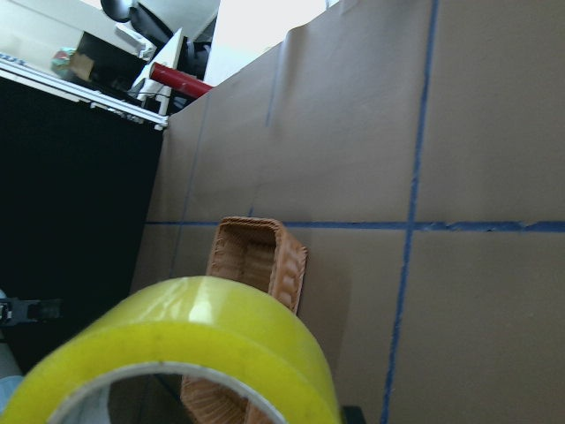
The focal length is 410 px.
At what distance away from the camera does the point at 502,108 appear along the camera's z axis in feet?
1.359

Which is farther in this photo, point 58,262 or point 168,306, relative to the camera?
point 58,262

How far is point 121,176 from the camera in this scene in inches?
57.55

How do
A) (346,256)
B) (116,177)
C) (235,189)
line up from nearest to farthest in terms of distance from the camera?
1. (346,256)
2. (235,189)
3. (116,177)

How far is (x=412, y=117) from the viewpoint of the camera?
0.514 meters

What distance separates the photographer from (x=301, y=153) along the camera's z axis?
2.342ft

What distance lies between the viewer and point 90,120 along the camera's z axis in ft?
4.614

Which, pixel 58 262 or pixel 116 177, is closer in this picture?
pixel 58 262

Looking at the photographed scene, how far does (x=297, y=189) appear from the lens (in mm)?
697

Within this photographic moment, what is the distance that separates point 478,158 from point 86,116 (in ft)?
4.399

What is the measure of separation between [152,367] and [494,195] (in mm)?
388

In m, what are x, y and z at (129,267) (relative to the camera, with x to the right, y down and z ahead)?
(-0.557, 0.204, 1.474)

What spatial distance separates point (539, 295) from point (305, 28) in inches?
25.81

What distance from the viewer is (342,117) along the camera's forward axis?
2.097 ft

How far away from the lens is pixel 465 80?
460 mm

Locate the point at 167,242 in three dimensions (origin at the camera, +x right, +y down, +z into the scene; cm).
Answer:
(-35.0, 9.6, 122.8)

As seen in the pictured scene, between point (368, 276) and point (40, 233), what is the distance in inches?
47.79

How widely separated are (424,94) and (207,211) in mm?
641

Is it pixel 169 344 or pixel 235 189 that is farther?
pixel 235 189

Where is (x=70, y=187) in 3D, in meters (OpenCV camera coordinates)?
(-0.719, -0.077, 1.375)

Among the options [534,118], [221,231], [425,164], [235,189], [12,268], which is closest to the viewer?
[534,118]

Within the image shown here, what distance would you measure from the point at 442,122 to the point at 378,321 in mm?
245

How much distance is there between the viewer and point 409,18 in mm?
561
